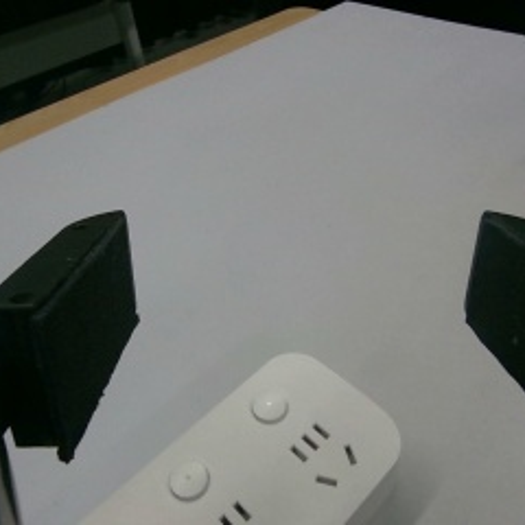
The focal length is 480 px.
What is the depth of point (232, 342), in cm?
26.2
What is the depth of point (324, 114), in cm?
45.2
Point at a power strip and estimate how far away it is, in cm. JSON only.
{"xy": [283, 460], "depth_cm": 18.1}
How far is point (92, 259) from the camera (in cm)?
8.8
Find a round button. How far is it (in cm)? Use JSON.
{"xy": [189, 477], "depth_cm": 17.6}
